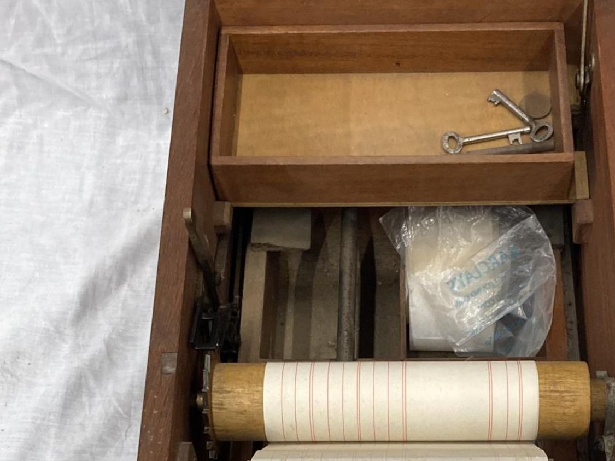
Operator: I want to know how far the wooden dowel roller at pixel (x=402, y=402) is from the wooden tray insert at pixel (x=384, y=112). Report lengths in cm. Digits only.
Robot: 20.4
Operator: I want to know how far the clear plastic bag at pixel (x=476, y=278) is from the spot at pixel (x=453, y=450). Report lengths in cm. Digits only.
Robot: 15.4
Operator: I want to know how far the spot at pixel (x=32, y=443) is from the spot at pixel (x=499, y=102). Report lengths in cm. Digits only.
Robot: 34.2
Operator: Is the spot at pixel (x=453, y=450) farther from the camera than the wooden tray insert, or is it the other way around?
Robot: wooden tray insert
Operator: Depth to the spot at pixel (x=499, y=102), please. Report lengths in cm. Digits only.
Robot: 84.5
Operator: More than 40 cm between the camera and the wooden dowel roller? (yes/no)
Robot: Yes.
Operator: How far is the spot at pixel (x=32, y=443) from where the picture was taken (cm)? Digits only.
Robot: 91.3
